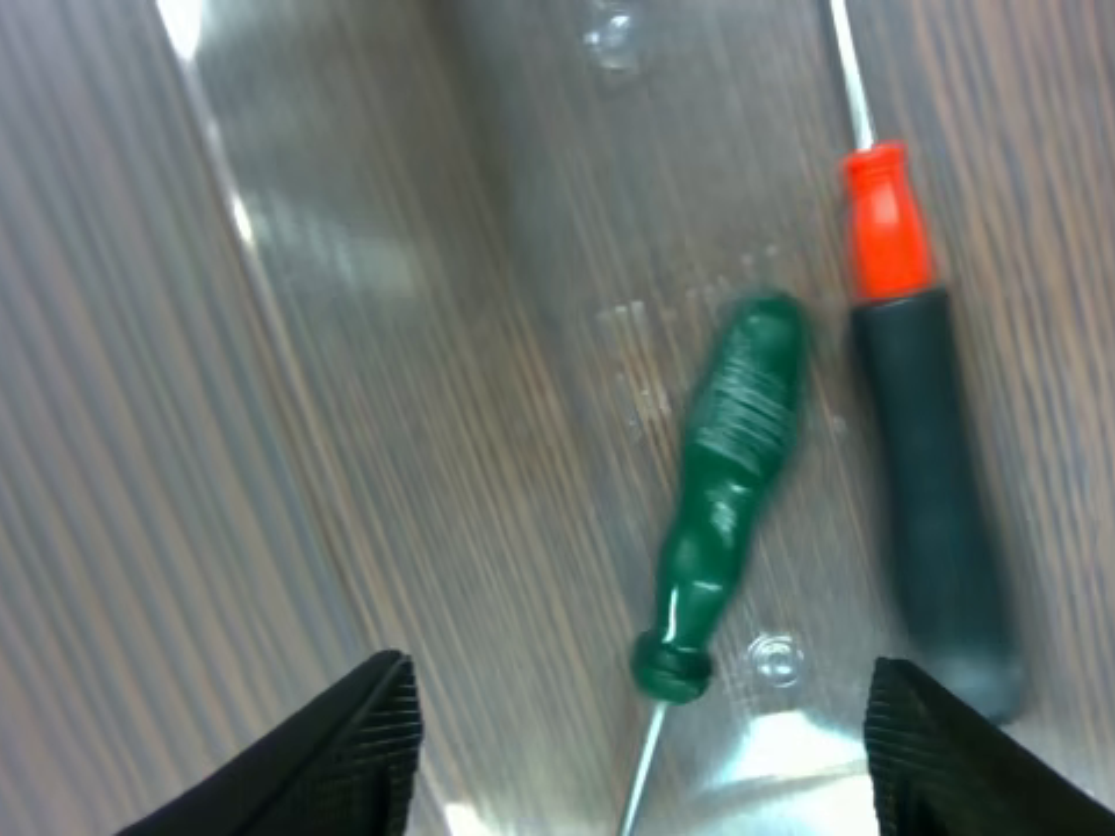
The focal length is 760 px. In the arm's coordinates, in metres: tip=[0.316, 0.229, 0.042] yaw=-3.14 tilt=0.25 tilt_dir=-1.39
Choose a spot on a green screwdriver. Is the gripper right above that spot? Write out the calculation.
Green screwdriver: at (744, 407)
Where the gripper would land: (654, 549)
Gap right in the picture ≈ 0.016 m
Gap up in the picture ≈ 0.028 m
Picture right, in the arm's axes = (cos(yaw), sin(yaw)) = (cos(-3.14), sin(-3.14)) = (-1.000, -0.002)
Picture up, in the arm's axes = (-sin(yaw), cos(yaw)) = (0.002, -1.000)
Move = gap right * picture right + gap up * picture up = 0.016 * (-1.000, -0.002) + 0.028 * (0.002, -1.000) = (-0.016, -0.028) m
Target = tip + move = (0.316, 0.229) + (-0.016, -0.028) = (0.300, 0.201) m
Distance to move = sqrt((-0.016)^2 + (-0.028)^2) = 0.032 m
Lined up (within 0.02 m)? 0.032 >= 0.02, so no
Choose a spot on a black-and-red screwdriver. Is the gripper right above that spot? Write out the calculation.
Black-and-red screwdriver: at (951, 567)
Where the gripper would land: (654, 549)
Gap right in the picture ≈ 0.053 m
Gap up in the picture ≈ 0.000 m
Picture right, in the arm's axes = (cos(yaw), sin(yaw)) = (cos(-3.14), sin(-3.14)) = (-1.000, -0.002)
Picture up, in the arm's axes = (-sin(yaw), cos(yaw)) = (0.002, -1.000)
Move = gap right * picture right + gap up * picture up = 0.053 * (-1.000, -0.002) + 0.000 * (0.002, -1.000) = (-0.053, 0.000) m
Target = tip + move = (0.316, 0.229) + (-0.053, 0.000) = (0.263, 0.229) m
Distance to move = sqrt((-0.053)^2 + 0.000^2) = 0.053 m
Lined up (within 0.02 m)? 0.053 >= 0.02, so no
